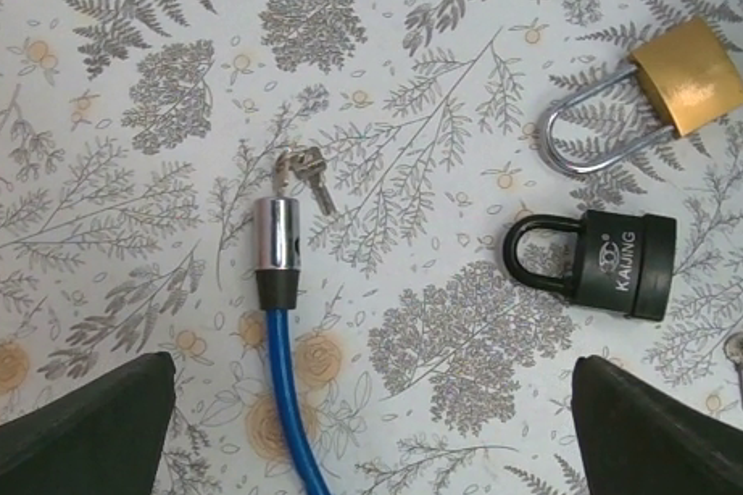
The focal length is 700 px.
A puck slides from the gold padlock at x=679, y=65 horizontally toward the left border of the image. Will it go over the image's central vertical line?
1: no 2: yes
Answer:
2
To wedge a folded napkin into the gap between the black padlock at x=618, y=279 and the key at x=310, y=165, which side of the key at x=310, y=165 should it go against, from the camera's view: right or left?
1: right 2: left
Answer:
1
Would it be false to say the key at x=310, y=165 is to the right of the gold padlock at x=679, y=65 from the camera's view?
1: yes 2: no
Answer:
1
